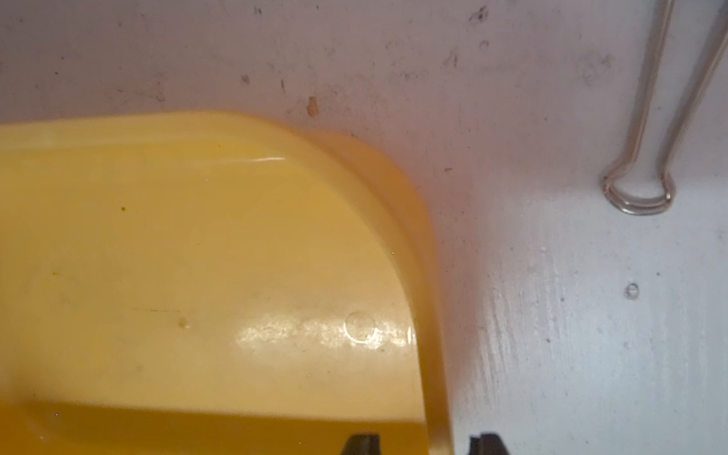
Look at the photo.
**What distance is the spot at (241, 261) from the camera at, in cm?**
From the viewpoint of this photo, the spot at (241, 261) is 18.6 centimeters away.

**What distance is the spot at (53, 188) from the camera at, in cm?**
From the viewpoint of this photo, the spot at (53, 188) is 20.7 centimeters away.

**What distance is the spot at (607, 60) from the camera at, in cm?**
From the viewpoint of this photo, the spot at (607, 60) is 12.2 centimeters away.

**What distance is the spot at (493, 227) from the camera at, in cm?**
From the viewpoint of this photo, the spot at (493, 227) is 15.0 centimeters away.

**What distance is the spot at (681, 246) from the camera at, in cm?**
From the viewpoint of this photo, the spot at (681, 246) is 13.0 centimeters away.

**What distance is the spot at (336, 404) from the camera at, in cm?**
From the viewpoint of this photo, the spot at (336, 404) is 19.3 centimeters away.

